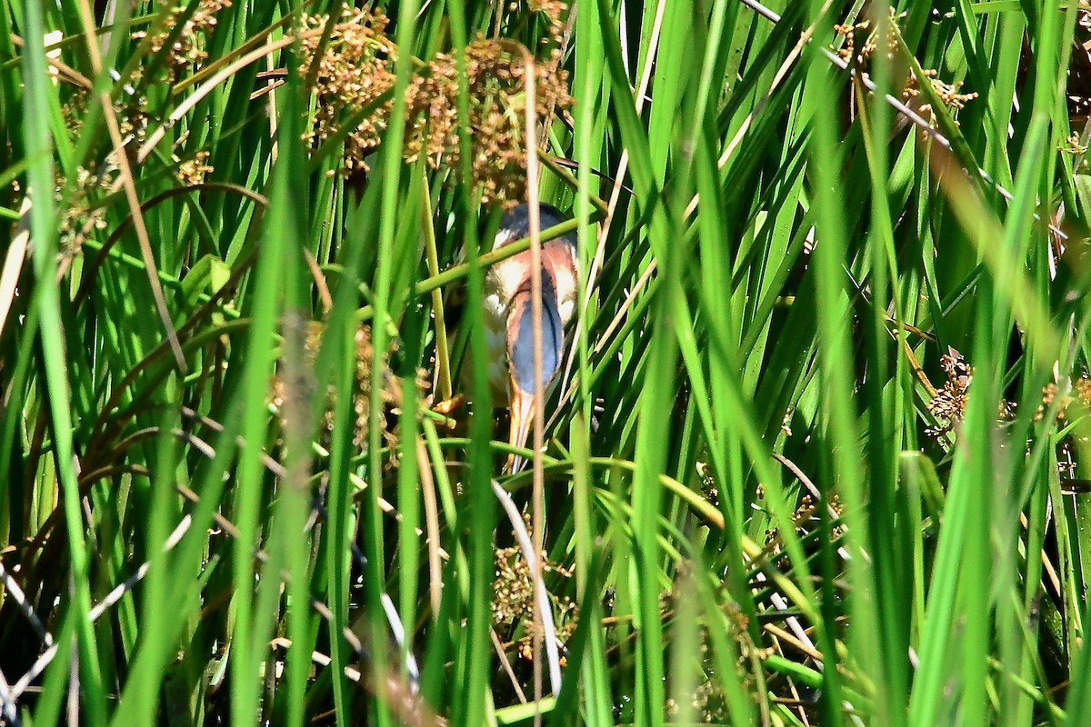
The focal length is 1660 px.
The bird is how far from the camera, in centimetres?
Its depth is about 86.1 centimeters.
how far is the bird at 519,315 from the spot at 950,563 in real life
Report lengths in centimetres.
Best guess: 41.2 centimeters.
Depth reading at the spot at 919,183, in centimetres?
Close to 76.5 centimeters.
